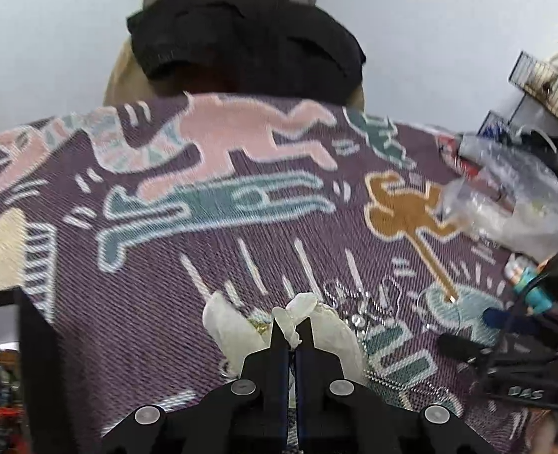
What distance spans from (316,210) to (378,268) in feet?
0.267

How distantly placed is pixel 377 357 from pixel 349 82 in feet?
1.705

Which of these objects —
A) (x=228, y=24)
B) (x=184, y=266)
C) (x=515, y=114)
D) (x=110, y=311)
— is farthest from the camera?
(x=515, y=114)

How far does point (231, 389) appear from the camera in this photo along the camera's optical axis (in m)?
0.075

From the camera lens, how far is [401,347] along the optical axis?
211mm

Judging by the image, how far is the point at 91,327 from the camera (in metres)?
0.170

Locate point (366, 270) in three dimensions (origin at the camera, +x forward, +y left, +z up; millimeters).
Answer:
(258, -76, -37)

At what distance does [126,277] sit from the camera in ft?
0.665

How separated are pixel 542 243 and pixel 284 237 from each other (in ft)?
1.036

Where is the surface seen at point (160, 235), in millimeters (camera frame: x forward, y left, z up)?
(236, 96, -6)

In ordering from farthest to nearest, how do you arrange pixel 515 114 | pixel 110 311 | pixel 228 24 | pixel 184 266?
pixel 515 114 → pixel 228 24 → pixel 184 266 → pixel 110 311

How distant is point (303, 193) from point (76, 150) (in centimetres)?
25.8

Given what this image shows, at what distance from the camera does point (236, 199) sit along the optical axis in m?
0.284

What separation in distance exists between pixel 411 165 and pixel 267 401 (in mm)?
427

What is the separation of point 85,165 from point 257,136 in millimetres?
203

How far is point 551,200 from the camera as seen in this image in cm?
31.7

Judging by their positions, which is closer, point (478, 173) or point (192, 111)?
point (192, 111)

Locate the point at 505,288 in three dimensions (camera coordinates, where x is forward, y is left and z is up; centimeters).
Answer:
(28.5, -26.6, -6.8)

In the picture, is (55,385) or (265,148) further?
(265,148)

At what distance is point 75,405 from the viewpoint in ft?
0.431

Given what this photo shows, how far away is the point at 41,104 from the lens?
3.700 feet

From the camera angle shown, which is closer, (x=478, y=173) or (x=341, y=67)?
(x=478, y=173)

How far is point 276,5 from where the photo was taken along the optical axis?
508mm
